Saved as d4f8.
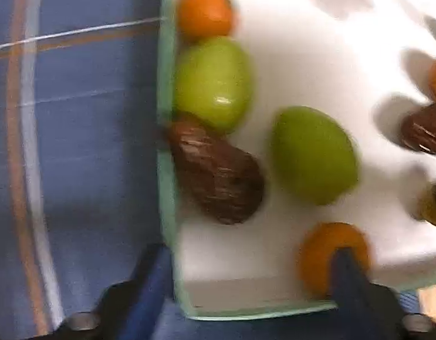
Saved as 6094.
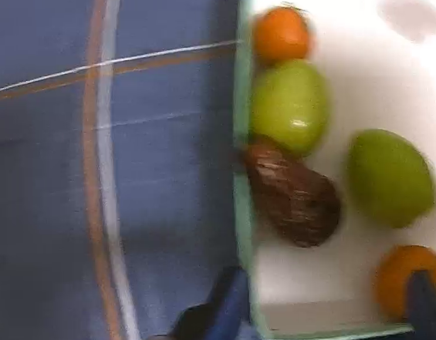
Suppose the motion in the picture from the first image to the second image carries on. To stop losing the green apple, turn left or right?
right
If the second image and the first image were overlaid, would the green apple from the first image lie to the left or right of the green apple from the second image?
left
